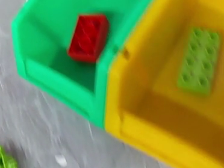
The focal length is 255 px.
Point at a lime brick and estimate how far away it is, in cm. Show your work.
Location: (198, 60)
Opposite edges: (184, 56), (216, 65)
Size in the image = sqrt((216 - 184)**2 + (65 - 56)**2) = 33 px
Real size ~ 3.2 cm
Distance = focal length * real size / size in the image = 255 * 3.2 / 33 = 24.7 cm
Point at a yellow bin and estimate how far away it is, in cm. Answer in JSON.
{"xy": [165, 144], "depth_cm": 19.3}
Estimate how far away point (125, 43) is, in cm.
18.1
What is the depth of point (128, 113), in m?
0.221
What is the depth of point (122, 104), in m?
0.201
